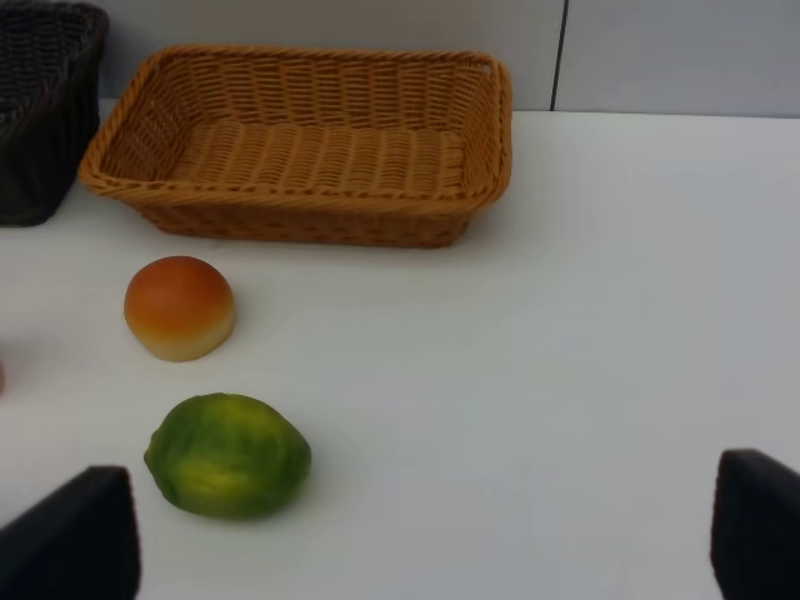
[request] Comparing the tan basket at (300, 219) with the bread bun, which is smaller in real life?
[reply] The bread bun
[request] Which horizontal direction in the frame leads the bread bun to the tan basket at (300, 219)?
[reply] Right
